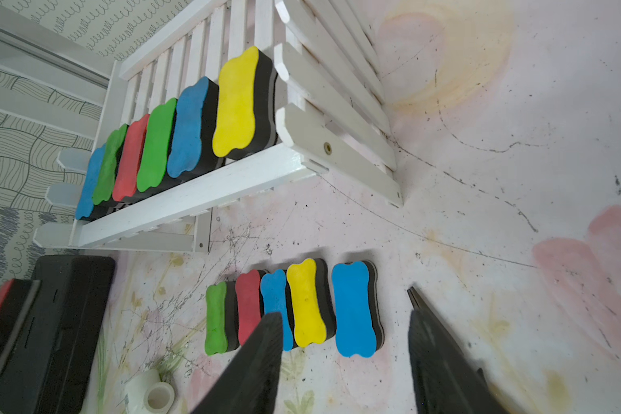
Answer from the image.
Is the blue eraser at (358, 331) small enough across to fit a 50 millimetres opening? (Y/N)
Y

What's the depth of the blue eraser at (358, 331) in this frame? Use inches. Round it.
around 9 inches

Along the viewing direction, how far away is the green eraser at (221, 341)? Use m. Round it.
around 0.30 metres

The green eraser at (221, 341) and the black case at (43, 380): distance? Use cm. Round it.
around 35 centimetres

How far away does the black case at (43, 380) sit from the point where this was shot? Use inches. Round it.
around 16 inches

